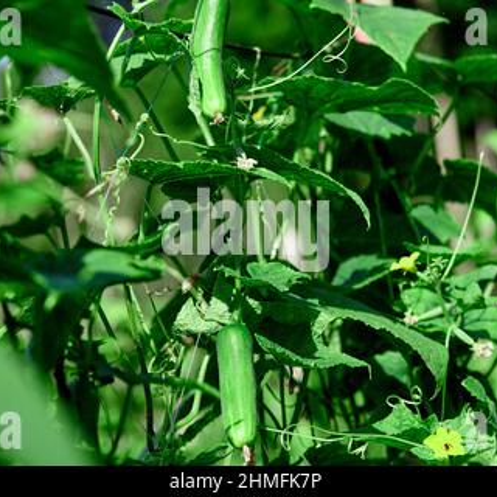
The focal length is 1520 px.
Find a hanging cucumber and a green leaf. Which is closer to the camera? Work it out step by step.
Hanging cucumber: at (236, 385), depth ≈ 133.6 cm
Green leaf: at (357, 97), depth ≈ 159.7 cm
Compare the depths: 133.6 < 159.7
Closer: hanging cucumber
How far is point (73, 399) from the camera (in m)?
1.450
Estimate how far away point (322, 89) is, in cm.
157.4
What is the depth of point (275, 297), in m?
1.510
